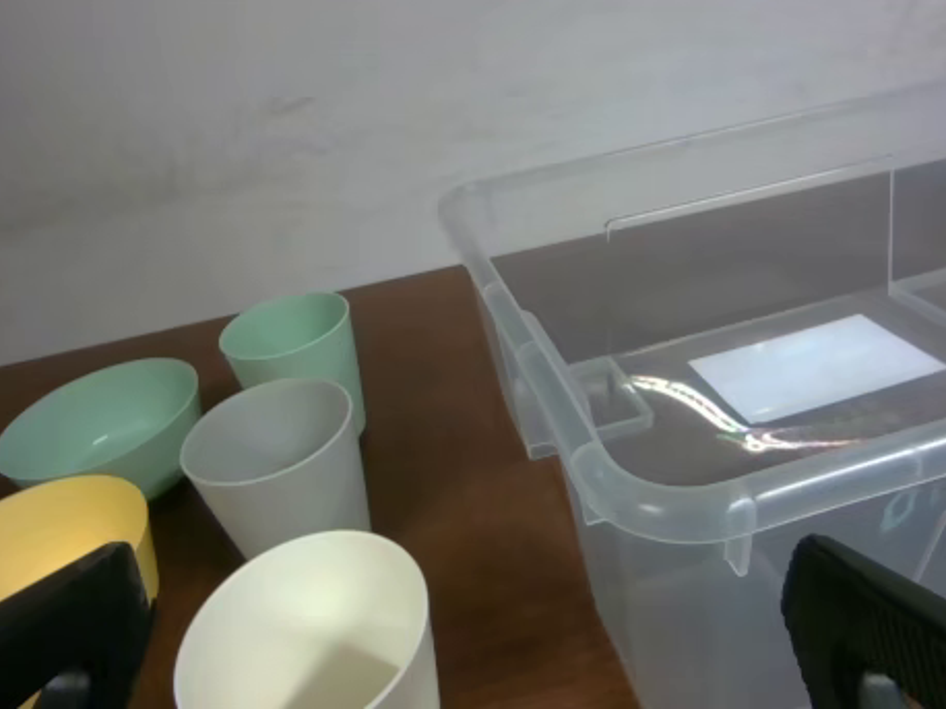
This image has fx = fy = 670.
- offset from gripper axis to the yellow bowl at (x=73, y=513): 8.1 in to the left / 6.2 in down
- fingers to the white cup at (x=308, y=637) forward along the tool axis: 4.0 in
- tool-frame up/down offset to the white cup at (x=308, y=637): 5.4 in down
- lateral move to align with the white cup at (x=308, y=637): 2.4 in to the left
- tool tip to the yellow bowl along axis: 7.7 in
